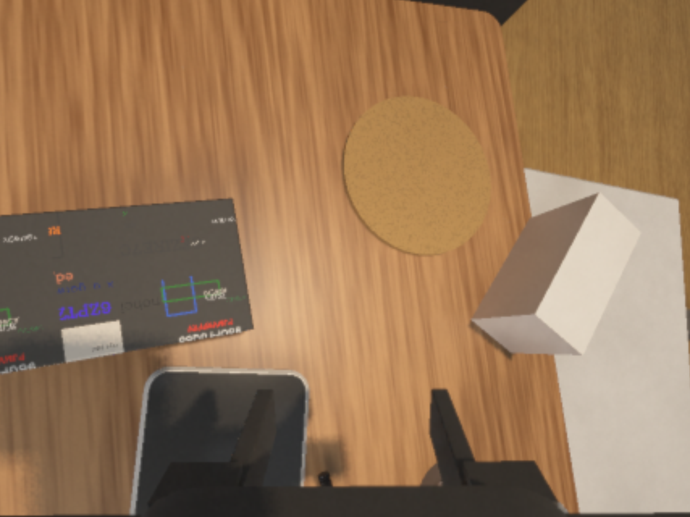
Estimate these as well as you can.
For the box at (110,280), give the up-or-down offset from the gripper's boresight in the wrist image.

Move 20mm up.

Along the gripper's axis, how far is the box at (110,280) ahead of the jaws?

59mm.

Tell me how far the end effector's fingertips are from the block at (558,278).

142mm away.

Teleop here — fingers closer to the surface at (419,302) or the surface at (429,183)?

The surface at (419,302) is nearest.

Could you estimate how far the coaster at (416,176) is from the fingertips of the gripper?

approx 166mm

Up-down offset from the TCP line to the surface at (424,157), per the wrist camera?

I'd say 64mm up.

